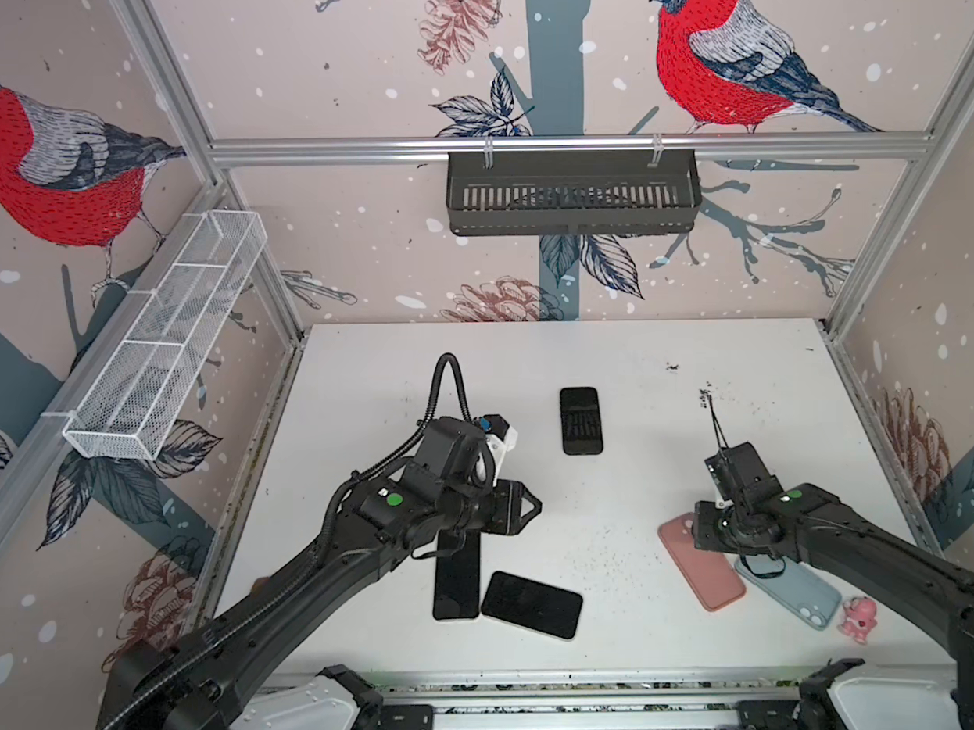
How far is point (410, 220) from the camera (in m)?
1.08
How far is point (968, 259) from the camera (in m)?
0.87
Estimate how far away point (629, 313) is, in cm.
125.6
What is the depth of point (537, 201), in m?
1.07
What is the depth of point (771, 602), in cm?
85.9
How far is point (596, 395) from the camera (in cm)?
111.5
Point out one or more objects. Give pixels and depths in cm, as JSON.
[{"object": "black phone diagonal", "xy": [582, 433], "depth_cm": 105.3}, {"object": "pink toy figure", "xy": [858, 622], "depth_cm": 81.5}, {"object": "black phone lying horizontal", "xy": [531, 611], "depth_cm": 83.2}, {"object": "black wire basket", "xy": [492, 193], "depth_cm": 95.6}, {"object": "black phone upright", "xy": [457, 583], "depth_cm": 87.8}]
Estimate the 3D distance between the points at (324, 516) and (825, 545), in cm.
49.4
